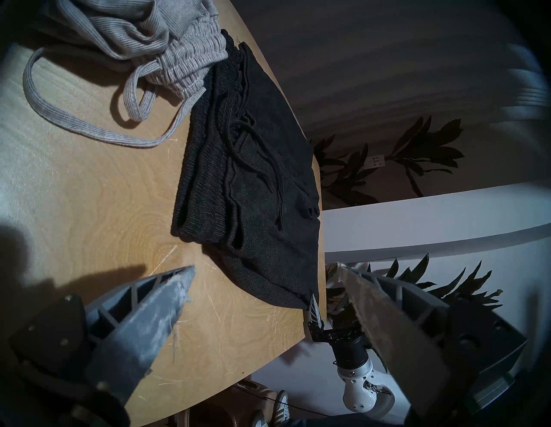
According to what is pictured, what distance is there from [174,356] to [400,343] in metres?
0.17

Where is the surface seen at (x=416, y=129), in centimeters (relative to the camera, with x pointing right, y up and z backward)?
(86.1, 48.8, -112.9)

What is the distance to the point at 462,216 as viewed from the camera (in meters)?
0.76

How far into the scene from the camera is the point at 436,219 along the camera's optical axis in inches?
31.58

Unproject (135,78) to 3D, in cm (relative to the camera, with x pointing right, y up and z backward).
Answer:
(-9.1, 9.0, -12.3)

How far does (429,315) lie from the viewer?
0.196 ft

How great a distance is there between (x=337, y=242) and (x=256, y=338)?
2.486 feet

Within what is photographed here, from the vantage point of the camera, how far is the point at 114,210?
135 mm

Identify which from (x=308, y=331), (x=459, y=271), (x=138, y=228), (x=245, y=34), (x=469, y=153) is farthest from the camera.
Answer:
(x=469, y=153)

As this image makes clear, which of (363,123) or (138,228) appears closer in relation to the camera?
(138,228)

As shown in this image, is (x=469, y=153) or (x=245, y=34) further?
(x=469, y=153)

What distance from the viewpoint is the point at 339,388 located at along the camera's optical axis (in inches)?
49.05

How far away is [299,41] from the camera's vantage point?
833 mm

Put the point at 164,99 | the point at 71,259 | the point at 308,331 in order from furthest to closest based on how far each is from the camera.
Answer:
1. the point at 308,331
2. the point at 164,99
3. the point at 71,259

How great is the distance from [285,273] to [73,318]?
30.7 centimetres

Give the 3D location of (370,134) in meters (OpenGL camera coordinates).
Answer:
(0.692, 0.538, -1.389)

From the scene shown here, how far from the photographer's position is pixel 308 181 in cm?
58.2

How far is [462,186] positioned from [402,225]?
75.7cm

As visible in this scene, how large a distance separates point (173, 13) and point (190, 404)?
30.7 centimetres

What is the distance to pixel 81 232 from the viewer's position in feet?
0.37

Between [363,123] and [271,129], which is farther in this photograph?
[363,123]

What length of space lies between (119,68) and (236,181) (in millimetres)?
151

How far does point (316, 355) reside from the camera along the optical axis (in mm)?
1384
